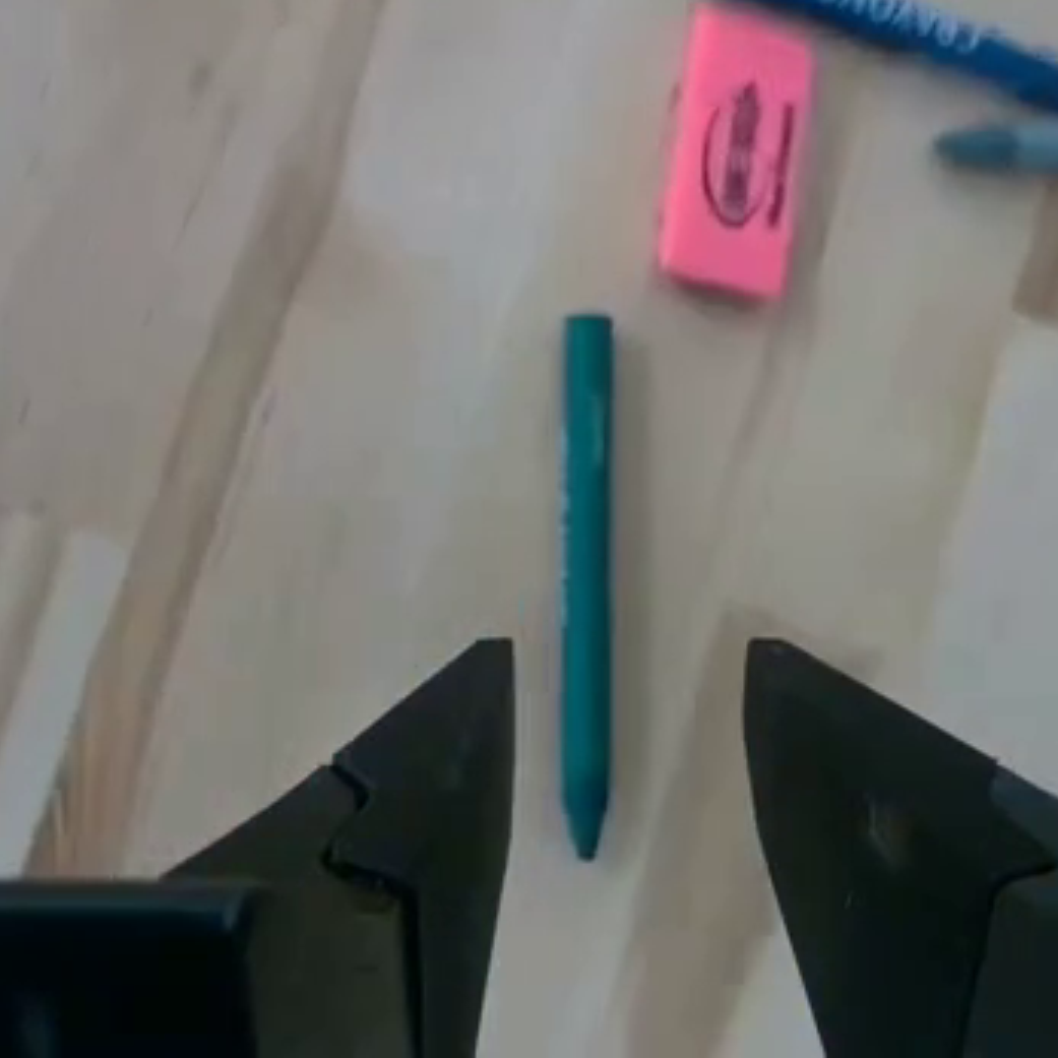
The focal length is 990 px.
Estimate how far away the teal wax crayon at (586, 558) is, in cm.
16.2
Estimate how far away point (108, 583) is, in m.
0.15
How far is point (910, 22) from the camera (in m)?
0.18
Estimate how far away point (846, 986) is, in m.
0.08
